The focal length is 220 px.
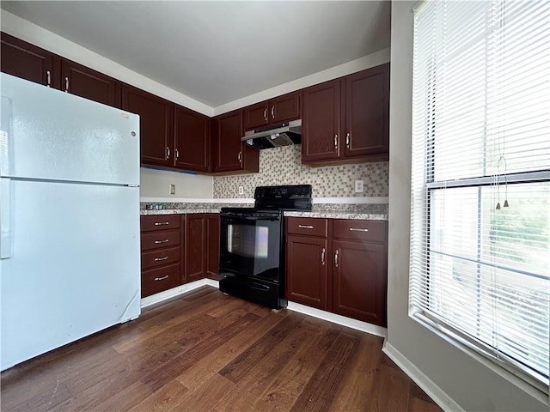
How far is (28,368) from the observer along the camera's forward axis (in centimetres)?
132

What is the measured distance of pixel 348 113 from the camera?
199 centimetres

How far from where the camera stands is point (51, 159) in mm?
1419

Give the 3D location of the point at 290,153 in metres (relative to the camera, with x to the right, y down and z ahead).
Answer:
(0.19, -0.63, 2.62)

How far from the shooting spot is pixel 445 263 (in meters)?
1.15

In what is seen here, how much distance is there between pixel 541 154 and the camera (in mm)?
785

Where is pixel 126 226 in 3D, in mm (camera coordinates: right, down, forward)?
(-1208, 165, 1800)

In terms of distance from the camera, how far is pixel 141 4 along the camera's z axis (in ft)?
5.06

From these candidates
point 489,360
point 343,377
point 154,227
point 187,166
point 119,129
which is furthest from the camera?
point 187,166

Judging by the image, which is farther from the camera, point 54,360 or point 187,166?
point 187,166

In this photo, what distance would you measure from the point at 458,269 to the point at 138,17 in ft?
8.66

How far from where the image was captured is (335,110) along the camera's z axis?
2055 millimetres

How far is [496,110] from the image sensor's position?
3.01 feet

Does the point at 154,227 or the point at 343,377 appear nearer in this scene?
the point at 343,377

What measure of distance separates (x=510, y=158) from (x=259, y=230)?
6.05 feet

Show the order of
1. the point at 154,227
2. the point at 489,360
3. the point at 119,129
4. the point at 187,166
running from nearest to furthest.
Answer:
the point at 489,360 → the point at 119,129 → the point at 154,227 → the point at 187,166

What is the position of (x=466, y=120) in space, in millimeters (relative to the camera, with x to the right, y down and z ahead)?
(902, -403, 1042)

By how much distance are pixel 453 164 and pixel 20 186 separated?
2.43 meters

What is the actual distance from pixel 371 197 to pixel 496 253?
47.6 inches

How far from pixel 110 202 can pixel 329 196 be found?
6.43 ft

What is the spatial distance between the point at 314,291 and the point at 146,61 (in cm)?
273

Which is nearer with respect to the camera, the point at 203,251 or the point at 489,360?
the point at 489,360

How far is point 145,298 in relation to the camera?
2.19 meters
